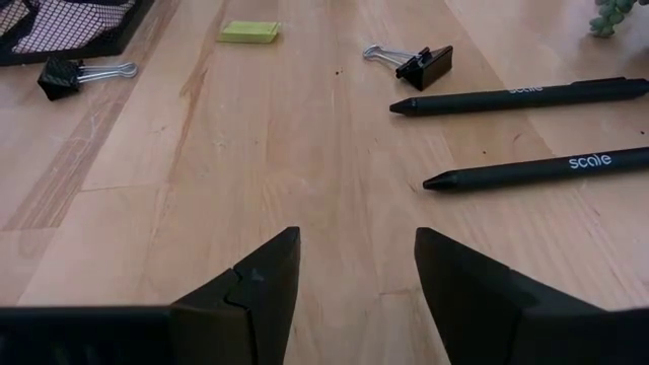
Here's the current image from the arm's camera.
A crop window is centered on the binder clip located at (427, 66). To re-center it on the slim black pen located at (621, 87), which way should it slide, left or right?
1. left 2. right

2. right

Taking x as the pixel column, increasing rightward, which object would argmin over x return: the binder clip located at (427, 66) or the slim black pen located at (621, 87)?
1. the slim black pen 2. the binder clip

2. the binder clip

